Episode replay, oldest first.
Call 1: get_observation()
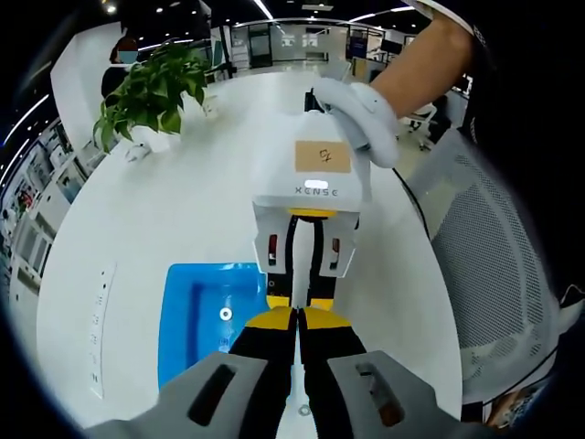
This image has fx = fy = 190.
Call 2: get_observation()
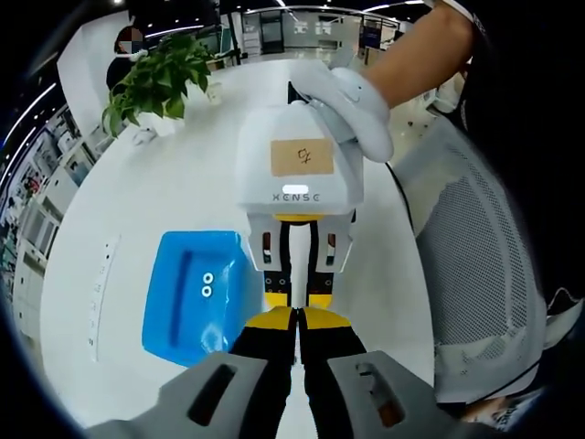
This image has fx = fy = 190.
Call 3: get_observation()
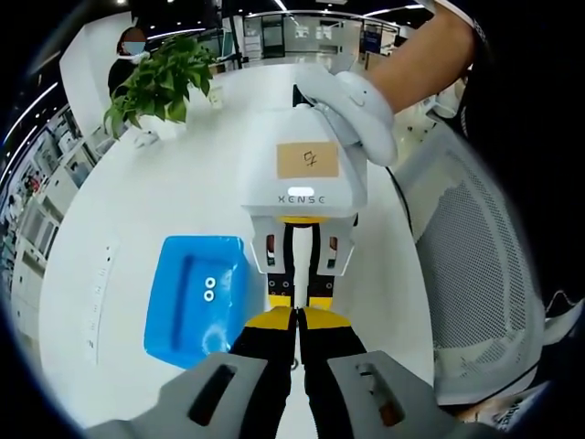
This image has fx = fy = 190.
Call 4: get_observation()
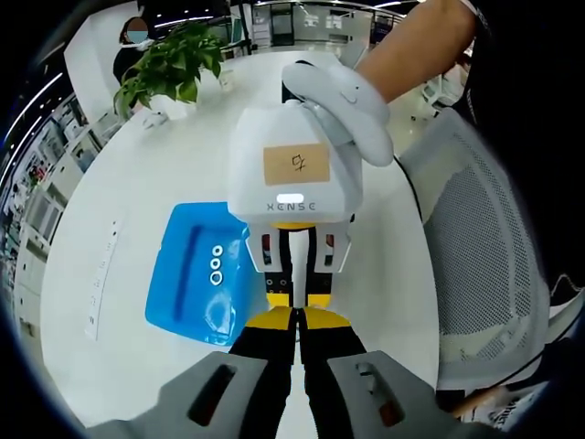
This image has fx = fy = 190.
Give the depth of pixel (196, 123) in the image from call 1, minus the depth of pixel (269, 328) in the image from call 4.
51.5 cm

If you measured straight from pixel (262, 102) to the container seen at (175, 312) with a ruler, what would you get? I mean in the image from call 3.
69.8 cm

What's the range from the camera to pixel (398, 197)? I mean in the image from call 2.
31.9 cm

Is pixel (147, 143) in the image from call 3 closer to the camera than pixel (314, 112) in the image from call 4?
no

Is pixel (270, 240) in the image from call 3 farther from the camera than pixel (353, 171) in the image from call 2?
yes

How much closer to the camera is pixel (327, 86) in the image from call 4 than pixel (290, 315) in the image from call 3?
4.1 cm

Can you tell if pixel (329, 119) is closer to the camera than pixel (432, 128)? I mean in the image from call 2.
yes

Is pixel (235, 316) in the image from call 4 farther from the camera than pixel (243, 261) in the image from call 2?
no

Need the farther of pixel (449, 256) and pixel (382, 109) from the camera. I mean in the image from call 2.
pixel (449, 256)

